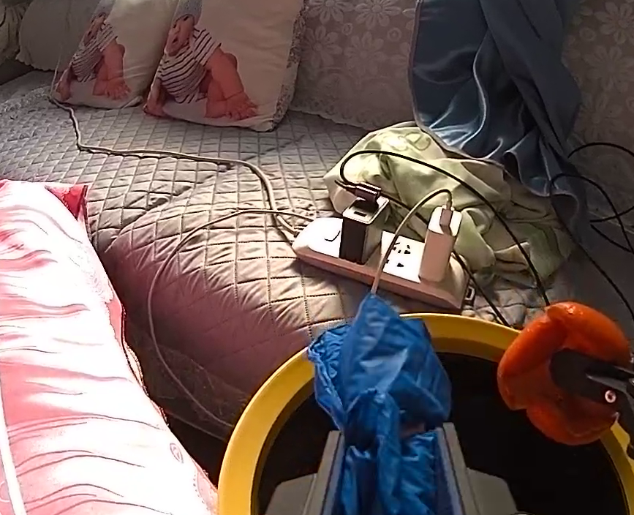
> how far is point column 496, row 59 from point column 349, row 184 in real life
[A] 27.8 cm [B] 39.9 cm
[B]
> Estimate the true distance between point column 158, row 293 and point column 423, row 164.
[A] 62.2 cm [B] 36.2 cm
[B]
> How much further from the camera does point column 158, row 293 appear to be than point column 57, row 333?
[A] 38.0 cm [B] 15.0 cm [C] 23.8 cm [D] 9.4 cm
[C]
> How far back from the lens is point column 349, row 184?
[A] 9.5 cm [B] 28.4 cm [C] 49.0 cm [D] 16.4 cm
[C]
